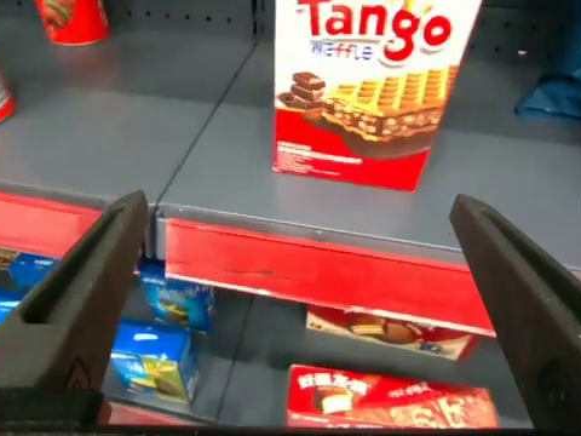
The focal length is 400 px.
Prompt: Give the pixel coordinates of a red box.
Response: (391, 394)

